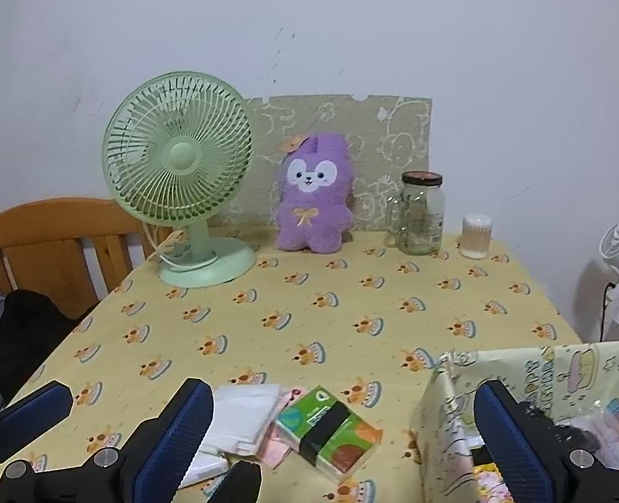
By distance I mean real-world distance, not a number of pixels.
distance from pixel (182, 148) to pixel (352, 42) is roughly 396 mm
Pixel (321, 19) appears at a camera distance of 581 mm.
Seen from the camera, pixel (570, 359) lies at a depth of 207 mm.
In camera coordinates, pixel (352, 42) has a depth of 594 mm.
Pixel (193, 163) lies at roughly 437 mm from the camera.
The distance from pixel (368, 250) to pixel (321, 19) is 460 mm.
